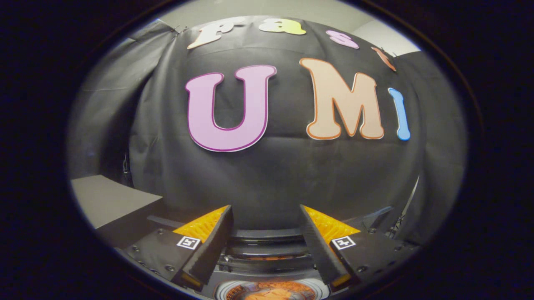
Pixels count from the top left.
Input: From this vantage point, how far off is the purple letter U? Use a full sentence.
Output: The distance between the camera and the purple letter U comes out to 14.2 inches.
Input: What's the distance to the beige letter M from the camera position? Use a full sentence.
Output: The camera is separated from the beige letter M by 12.5 inches.
